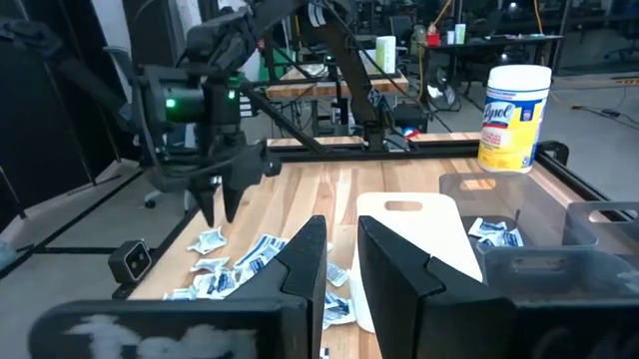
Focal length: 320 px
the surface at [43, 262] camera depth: 6.1 feet.
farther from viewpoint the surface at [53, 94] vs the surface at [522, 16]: The surface at [522, 16].
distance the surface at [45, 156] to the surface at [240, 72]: 9.1 feet.
